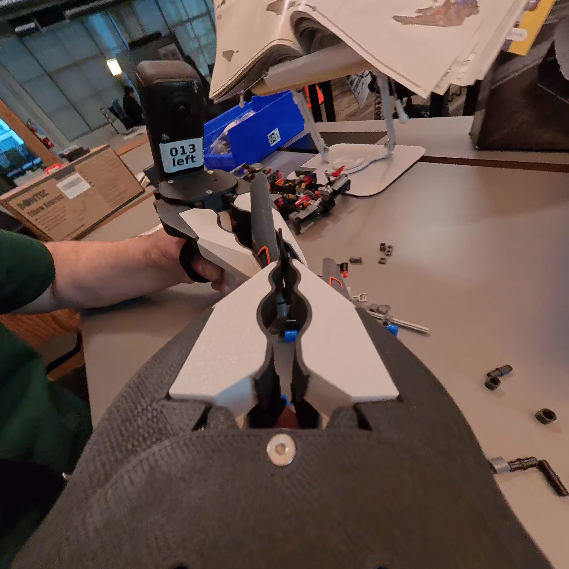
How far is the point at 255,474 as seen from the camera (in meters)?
0.046

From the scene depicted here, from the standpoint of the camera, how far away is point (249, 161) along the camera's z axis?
620 mm

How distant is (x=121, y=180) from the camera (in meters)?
0.709

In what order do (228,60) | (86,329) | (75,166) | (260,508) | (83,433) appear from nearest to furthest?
(260,508) < (83,433) < (86,329) < (228,60) < (75,166)

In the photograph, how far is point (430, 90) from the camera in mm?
248

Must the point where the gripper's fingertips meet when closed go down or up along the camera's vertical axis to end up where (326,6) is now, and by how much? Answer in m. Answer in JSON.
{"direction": "up", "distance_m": 0.282}

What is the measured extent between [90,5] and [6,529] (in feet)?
25.727

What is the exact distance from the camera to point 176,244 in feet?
0.796

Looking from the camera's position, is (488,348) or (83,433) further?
(83,433)

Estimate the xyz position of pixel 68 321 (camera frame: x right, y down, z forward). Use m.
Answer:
(-0.603, 0.103, 0.665)

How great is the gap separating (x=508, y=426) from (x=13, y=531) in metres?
0.390

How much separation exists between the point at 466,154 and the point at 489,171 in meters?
0.062

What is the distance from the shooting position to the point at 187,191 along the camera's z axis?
212 mm

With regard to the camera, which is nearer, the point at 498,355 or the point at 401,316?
the point at 498,355

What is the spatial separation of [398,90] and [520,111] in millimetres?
2063

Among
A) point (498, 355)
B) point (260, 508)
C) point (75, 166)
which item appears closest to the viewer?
point (260, 508)

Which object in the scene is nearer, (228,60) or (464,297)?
(464,297)

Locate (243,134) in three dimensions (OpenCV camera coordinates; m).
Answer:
(-0.098, -0.361, 0.575)

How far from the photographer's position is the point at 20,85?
462.6cm

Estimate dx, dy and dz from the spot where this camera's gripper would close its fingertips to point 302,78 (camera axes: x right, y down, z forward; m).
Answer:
(0.026, -0.292, 0.203)

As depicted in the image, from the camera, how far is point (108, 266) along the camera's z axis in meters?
0.325

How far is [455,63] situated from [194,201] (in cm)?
29.5

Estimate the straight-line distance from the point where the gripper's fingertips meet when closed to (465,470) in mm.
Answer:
122

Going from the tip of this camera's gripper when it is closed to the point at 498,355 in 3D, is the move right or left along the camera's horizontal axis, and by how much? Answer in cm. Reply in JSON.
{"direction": "right", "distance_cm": 16.5}

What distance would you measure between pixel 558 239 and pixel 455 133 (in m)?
0.302

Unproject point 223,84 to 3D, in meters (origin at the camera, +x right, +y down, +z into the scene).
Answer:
(-0.113, -0.367, 0.438)

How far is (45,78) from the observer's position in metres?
4.784
